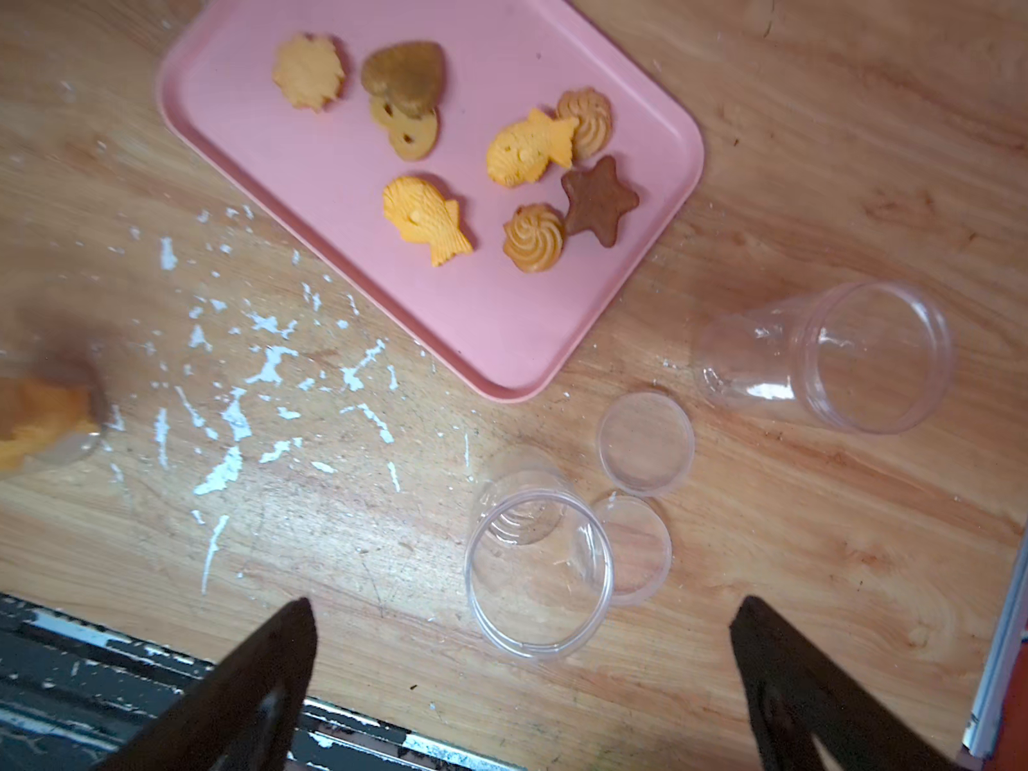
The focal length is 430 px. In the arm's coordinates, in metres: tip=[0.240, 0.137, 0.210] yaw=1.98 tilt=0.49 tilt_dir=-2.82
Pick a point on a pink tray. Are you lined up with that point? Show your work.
Pink tray: at (502, 322)
Going straight down, the gripper lands at: (514, 464)
Gap right in the image ≈ -0.009 m
Gap up in the image ≈ 0.090 m
Image right, in the arm's axes = (cos(yaw), sin(yaw)) = (cos(1.98), sin(1.98)) = (-0.398, 0.917)
Image up, in the arm's axes = (-sin(yaw), cos(yaw)) = (-0.917, -0.398)
Move = gap right · image right + gap up · image up = -0.009 · (-0.398, 0.917) + 0.090 · (-0.917, -0.398) = (-0.079, -0.044) m
New position = tip + move = (0.240, 0.137) + (-0.079, -0.044) = (0.161, 0.093) m
Length of the move = √((-0.079)² + (-0.044)²) = 0.090 m
Lined up (within 0.02 m)? 0.090 ≥ 0.02, so no
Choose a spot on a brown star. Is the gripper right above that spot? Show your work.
Brown star: at (600, 199)
Going straight down, the gripper lands at: (514, 464)
Gap right in the image ≈ 0.053 m
Gap up in the image ≈ 0.162 m
Image right, in the arm's axes = (cos(yaw), sin(yaw)) = (cos(1.98), sin(1.98)) = (-0.398, 0.917)
Image up, in the arm's axes = (-sin(yaw), cos(yaw)) = (-0.917, -0.398)
Move = gap right · image right + gap up · image up = 0.053 · (-0.398, 0.917) + 0.162 · (-0.917, -0.398) = (-0.170, -0.016) m
New position = tip + move = (0.240, 0.137) + (-0.170, -0.016) = (0.070, 0.121) m
Length of the move = √((-0.170)² + (-0.016)²) = 0.171 m
Lined up (within 0.02 m)? 0.171 ≥ 0.02, so no
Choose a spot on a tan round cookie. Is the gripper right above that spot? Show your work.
Tan round cookie: at (309, 73)
Going straight down, the gripper lands at: (514, 464)
Gap right in the image ≈ -0.132 m
Gap up in the image ≈ 0.233 m
Image right, in the arm's axes = (cos(yaw), sin(yaw)) = (cos(1.98), sin(1.98)) = (-0.398, 0.917)
Image up, in the arm's axes = (-sin(yaw), cos(yaw)) = (-0.917, -0.398)
Move = gap right · image right + gap up · image up = -0.132 · (-0.398, 0.917) + 0.233 · (-0.917, -0.398) = (-0.161, -0.214) m
New position = tip + move = (0.240, 0.137) + (-0.161, -0.214) = (0.079, -0.077) m
Length of the move = √((-0.161)² + (-0.214)²) = 0.268 m
Lined up (within 0.02 m)? 0.268 ≥ 0.02, so no
